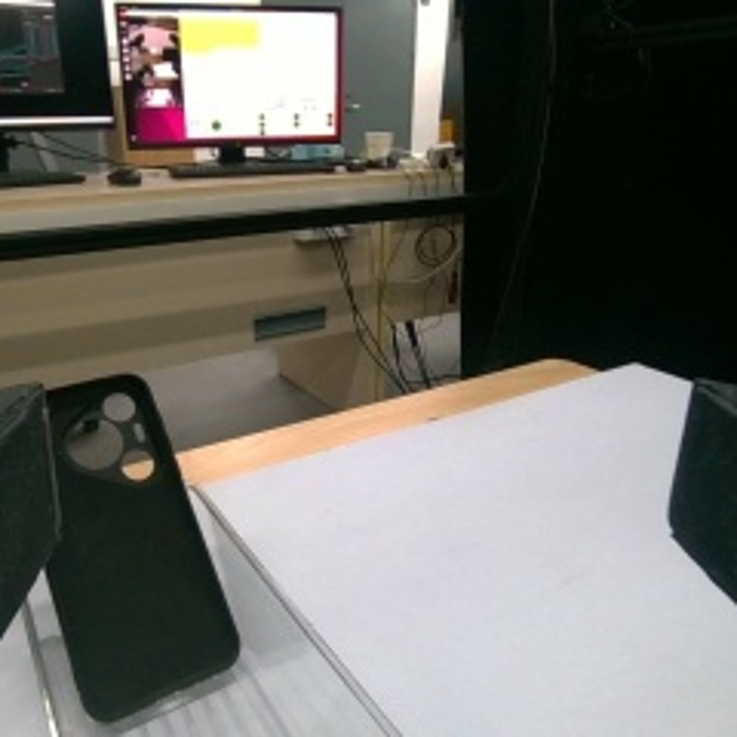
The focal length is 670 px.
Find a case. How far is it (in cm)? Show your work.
Position in the image: (139, 554)
Opposite edges: (60, 387), (170, 696)
Span in pixels = sqrt((170 - 60)**2 + (696 - 387)**2) = 328 px
True span ~ 16.6 cm
Distance = focal length * true span / span in pixels = 670 * 16.6 / 328 = 33.9 cm
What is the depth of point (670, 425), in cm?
58.4
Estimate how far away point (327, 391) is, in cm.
216.9
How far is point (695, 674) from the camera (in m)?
0.33
